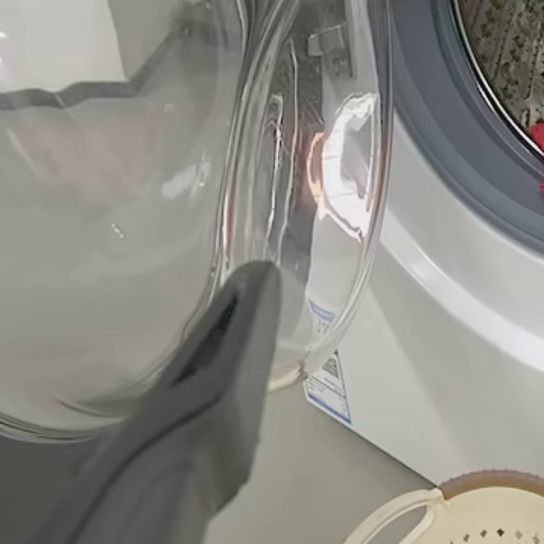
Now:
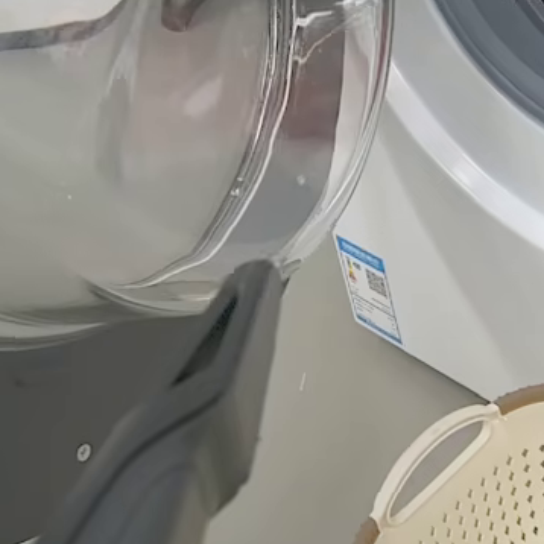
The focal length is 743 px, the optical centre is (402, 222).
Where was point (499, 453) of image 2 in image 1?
[441, 538]
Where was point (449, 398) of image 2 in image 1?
[395, 482]
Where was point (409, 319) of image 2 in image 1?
[357, 401]
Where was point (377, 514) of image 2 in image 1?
out of view
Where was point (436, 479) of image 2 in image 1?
out of view
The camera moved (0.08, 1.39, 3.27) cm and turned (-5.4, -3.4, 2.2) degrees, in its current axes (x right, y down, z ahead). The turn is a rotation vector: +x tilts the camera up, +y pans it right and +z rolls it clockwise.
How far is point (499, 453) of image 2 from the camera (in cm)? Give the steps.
Match in image 1: (441, 538)
Lens distortion: small
Without the rotation = (441, 538) rotated by (5.4, 3.4, -2.2) degrees = (494, 457)
Parallax in x = 494 − 499 = -5 px, too small to triangulate
Estimated depth ≈ 53.4 cm
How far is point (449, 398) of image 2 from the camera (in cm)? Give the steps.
Match in image 1: (395, 482)
Lens distortion: small
Without the rotation = (395, 482) rotated by (5.4, 3.4, -2.2) degrees = (447, 405)
Parallax in y = 405 − 398 = 7 px, too small to triangulate
Estimated depth ≈ 74.2 cm
